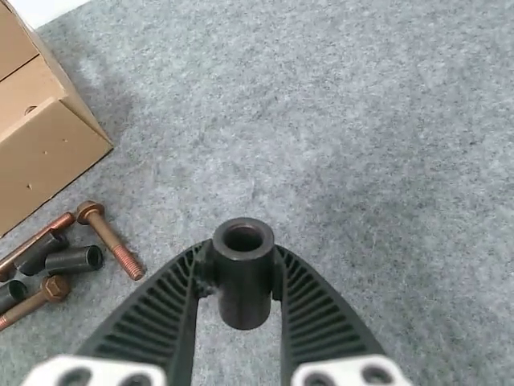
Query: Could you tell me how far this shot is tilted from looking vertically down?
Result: 29 deg
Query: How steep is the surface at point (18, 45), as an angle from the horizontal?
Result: 89 deg
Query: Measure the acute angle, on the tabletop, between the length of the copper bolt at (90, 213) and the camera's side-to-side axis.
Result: 43 deg
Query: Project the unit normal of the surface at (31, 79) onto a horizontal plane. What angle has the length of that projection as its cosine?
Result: 89 deg
